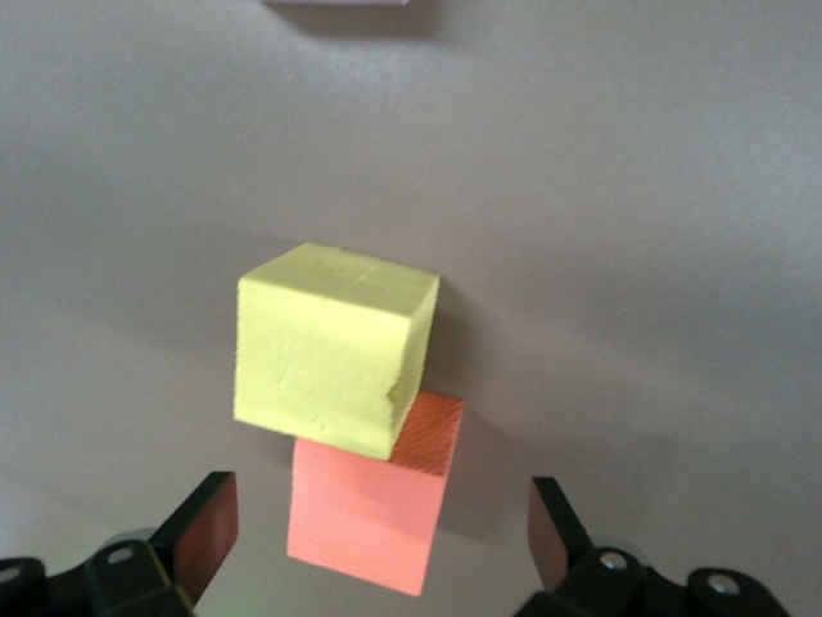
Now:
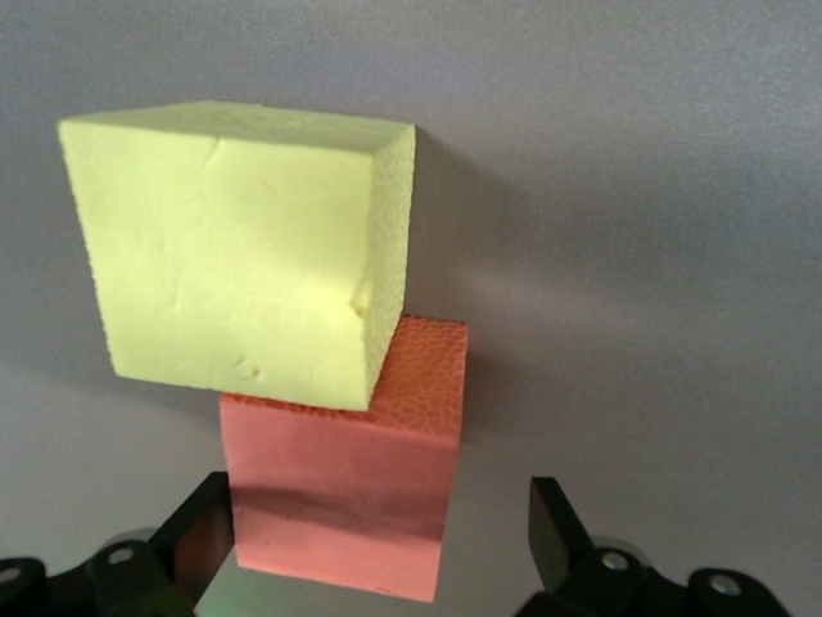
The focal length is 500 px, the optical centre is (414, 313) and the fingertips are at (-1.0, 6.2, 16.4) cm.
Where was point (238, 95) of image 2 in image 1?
[329, 240]
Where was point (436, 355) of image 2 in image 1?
[438, 421]
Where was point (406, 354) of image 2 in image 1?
[418, 418]
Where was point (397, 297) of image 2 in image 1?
[416, 384]
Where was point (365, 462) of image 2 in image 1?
[383, 490]
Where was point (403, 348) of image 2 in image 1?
[417, 414]
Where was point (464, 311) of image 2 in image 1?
[462, 390]
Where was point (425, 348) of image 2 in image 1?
[431, 416]
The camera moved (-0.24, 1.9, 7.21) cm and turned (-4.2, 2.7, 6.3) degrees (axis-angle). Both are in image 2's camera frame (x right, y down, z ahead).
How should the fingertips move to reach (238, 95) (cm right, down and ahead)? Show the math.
In image 1: (329, 240)
Lens distortion: small
Corrected for the turn = (329, 240) rotated by (4.2, -2.7, -6.3) degrees = (294, 213)
Parallax in y = 213 - 95 = 118 px
Pixels from centre = 213 - 313 = -100 px
Depth = (focal length · move down - pixels from centre · move ahead) / parallax = (500 · 1.9 - (-100) · 7.21) / 118 = (950 - (-721)) / 118 = 1671 / 118 = 14.2 cm
Right of the camera = (x - centre x) · depth / focal length = (238 - 414) · 14.2 / 500 = -5.0 cm
Down from the camera = (y - centre y) · depth / focal length = (95 - 313) · 14.2 / 500 = -6.2 cm
Offset = (right, down, depth) - fingertips = (-5.0, -6.2, 14.2) - (-1.0, 6.2, 16.4) = (-4.0, -12.4, -2.2) cm
Between the fingers? no
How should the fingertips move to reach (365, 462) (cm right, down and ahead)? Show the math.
In image 1: (383, 490)
Lens distortion: small, but the shift is too small to rely on once the turn is undone
Depth by eye ≈ 12.1 cm
Right of the camera = (x - centre x) · depth / focal length = (365 - 414) · 12.1 / 500 = -1.2 cm
Down from the camera = (y - centre y) · depth / focal length = (462 - 313) · 12.1 / 500 = 3.6 cm
Offset = (right, down, depth) - fingertips = (-1.2, 3.6, 12.1) - (-1.0, 6.2, 16.4) = (-0.2, -2.6, -4.3) cm
Between the fingers? no
